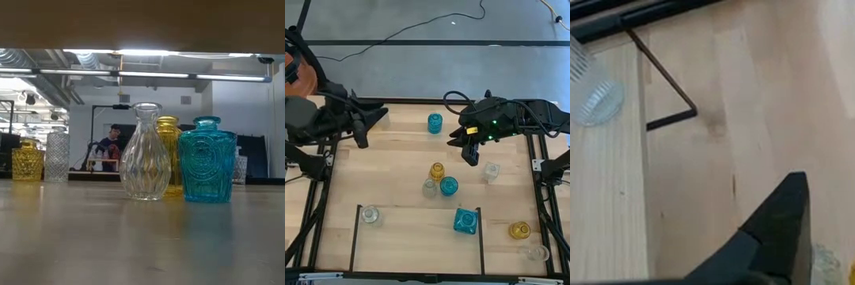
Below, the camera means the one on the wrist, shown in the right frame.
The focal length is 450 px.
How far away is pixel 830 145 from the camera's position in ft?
1.64

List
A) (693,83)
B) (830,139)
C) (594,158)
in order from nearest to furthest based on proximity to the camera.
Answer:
(594,158) < (830,139) < (693,83)

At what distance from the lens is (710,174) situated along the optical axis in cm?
54.2

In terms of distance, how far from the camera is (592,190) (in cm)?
40.8

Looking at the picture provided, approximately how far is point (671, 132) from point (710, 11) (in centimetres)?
19.4

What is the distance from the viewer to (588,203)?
1.325 feet

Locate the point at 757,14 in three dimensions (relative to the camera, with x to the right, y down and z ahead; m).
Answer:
(0.063, -0.178, 0.626)

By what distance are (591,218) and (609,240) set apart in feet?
0.09

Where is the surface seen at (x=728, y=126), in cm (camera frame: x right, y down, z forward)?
(2.1, -2.0, 56.2)

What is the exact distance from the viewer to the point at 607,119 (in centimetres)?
43.6

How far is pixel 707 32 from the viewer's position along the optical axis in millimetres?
644

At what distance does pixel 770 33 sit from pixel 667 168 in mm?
221

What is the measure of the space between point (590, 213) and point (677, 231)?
147 millimetres

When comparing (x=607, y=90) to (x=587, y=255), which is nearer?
(x=587, y=255)

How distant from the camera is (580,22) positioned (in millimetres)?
734

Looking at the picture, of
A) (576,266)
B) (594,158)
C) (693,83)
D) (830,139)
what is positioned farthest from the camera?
(693,83)

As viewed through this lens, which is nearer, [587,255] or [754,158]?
[587,255]

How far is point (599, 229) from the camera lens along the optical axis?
38.9cm

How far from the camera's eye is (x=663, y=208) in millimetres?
546

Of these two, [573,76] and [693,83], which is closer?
[573,76]

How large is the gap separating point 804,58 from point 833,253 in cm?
25.0

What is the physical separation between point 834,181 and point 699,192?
15.7 centimetres

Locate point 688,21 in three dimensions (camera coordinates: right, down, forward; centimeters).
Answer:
(-3.2, -17.4, 66.7)
